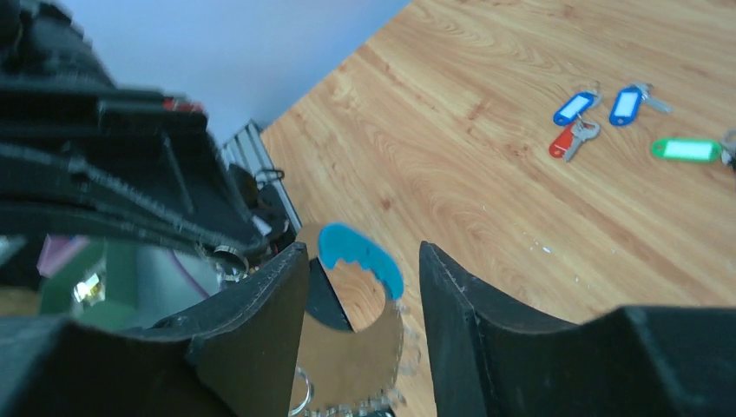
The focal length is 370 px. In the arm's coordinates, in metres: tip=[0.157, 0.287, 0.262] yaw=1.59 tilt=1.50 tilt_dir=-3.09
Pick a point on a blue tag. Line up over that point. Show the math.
Blue tag: at (624, 110)
Where the gripper would land: (494, 368)
Offset right in the image ≈ 0.181 m
Offset up in the image ≈ 0.229 m
Image right, in the arm's axes = (cos(yaw), sin(yaw)) = (cos(1.59), sin(1.59)) = (-0.019, 1.000)
Image up, in the arm's axes = (-sin(yaw), cos(yaw)) = (-1.000, -0.019)
Move = offset right · image right + offset up · image up = 0.181 · (-0.019, 1.000) + 0.229 · (-1.000, -0.019) = (-0.232, 0.177) m
Goal = tip + move = (0.157, 0.287) + (-0.232, 0.177) = (-0.075, 0.464) m
Distance to move = √((-0.232)² + 0.177²) = 0.292 m
Lined up already (within 0.02 m)? 0.292 ≥ 0.02, so no
